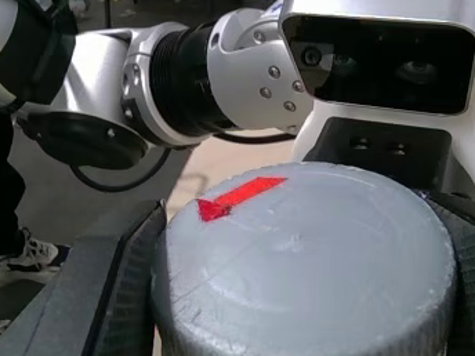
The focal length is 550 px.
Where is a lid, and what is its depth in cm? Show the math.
Location: (305, 276)
Endpoints: (153, 288), (453, 288)
Size in pixels = 453 - 153 = 300 px
Real size ~ 4.3 cm
Depth = focal length * real size / size in pixels = 550 * 4.3 / 300 = 7.9 cm
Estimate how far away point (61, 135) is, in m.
0.306
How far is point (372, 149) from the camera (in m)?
0.141
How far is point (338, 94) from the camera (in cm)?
14.8
